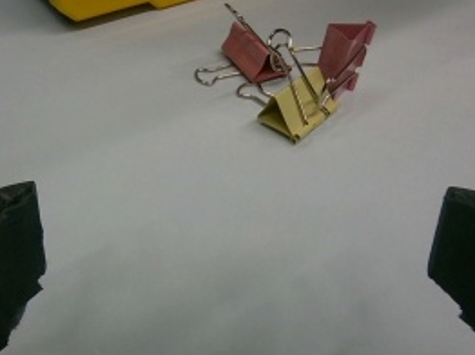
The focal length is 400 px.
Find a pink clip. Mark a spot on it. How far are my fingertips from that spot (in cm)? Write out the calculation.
Where the fingertips would meet: pixel (232, 211), depth ~ 11.4 cm
Pink clip: pixel (347, 35), depth ~ 21.6 cm
Forward = object depth - fingertip depth = 21.6 - 11.4 = 10.2 cm
Right of the fingertips ~ 7.2 cm
Down from the fingertips ~ -9.0 cm
Total distance = sqrt(forward**2 + right**2 + down**2) = sqrt(10.2**2 + 7.2**2 + (-9.0)**2) = 15.4 cm
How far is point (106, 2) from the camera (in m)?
0.280
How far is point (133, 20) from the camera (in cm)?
29.6
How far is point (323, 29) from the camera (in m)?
0.295
